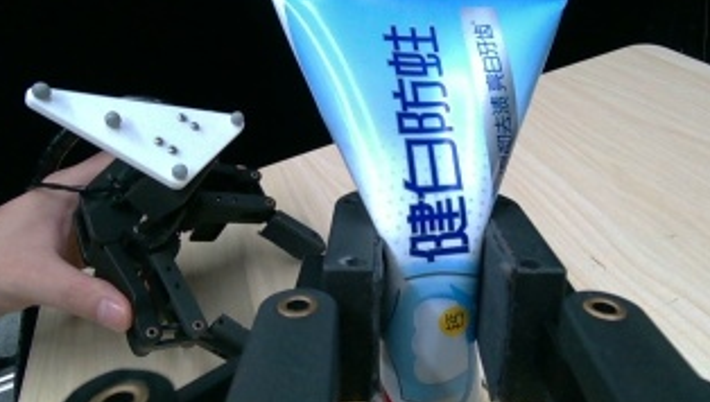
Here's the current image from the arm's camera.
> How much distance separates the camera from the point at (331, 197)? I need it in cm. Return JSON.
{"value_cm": 38.7}
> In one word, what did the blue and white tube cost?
Unknown
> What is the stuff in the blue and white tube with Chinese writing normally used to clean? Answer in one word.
Teeth
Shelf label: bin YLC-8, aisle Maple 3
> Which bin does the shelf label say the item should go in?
Bin YLC-8
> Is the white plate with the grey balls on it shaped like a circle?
No, the white plate is roughly triangular.
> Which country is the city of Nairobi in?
Kenya
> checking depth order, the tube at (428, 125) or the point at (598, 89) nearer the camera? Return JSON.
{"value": "tube at (428, 125)"}
